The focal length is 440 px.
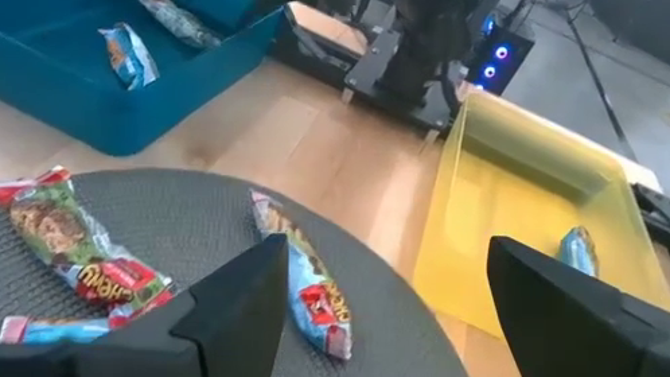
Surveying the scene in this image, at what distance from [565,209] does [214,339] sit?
0.50 m

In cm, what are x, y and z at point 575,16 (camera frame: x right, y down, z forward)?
(275.0, -196.3, 489.6)

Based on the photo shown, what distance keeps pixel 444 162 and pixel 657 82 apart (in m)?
4.97

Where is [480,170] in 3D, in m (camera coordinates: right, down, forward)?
(0.164, -0.020, 0.485)

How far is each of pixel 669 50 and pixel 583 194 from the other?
5257mm

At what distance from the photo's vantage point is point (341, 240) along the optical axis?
0.34m

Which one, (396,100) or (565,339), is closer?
(565,339)

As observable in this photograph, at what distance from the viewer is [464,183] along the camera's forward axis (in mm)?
457

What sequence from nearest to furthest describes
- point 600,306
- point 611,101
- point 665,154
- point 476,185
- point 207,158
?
1. point 600,306
2. point 207,158
3. point 476,185
4. point 665,154
5. point 611,101

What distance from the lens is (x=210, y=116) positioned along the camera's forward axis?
1.336 feet

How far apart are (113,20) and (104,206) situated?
263 millimetres

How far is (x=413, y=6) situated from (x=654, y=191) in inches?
15.46

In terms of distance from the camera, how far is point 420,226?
0.39 metres

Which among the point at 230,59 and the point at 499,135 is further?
the point at 499,135

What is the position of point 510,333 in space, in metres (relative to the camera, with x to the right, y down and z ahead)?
(0.038, 0.031, 0.092)

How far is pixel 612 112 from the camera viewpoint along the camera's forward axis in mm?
3255

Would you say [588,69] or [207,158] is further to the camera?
[588,69]

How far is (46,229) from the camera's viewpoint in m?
0.25

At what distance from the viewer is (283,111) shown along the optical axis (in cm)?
45.0

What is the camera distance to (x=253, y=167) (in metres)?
0.38

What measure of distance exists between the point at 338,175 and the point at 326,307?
0.16 metres

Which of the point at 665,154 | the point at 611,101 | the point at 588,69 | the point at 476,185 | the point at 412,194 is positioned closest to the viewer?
the point at 412,194

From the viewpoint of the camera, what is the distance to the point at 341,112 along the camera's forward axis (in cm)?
48.3
